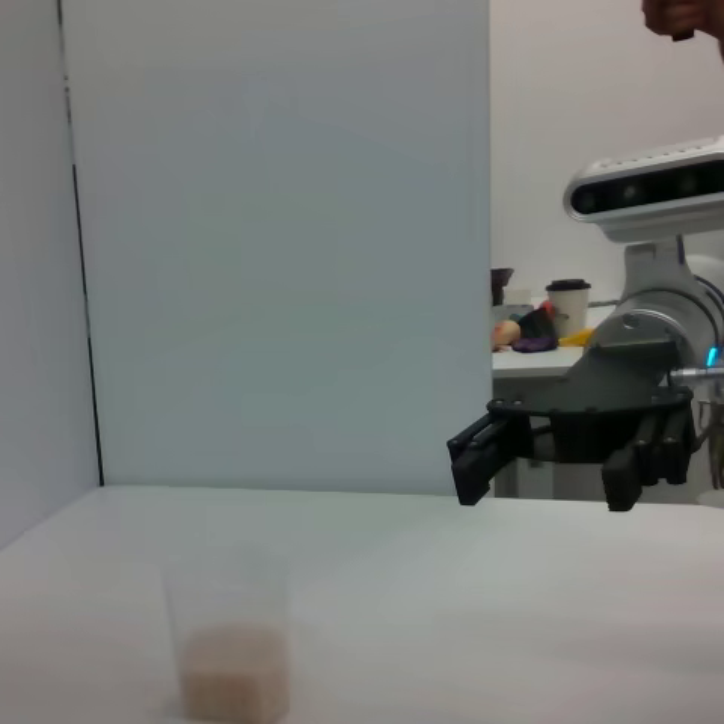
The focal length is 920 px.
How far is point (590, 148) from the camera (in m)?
2.248
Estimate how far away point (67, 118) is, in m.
0.903
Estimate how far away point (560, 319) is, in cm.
200.1
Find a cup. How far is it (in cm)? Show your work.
Position in the image: (567, 293)
Edges: (566, 280), (577, 331)
Size in the image = √((577 - 566)² + (331 - 280)²) = 52 px
Actual size ≈ 11.4 cm
Distance = focal length × actual size / size in the image = 920 × 11.4 / 52 = 201.7 cm
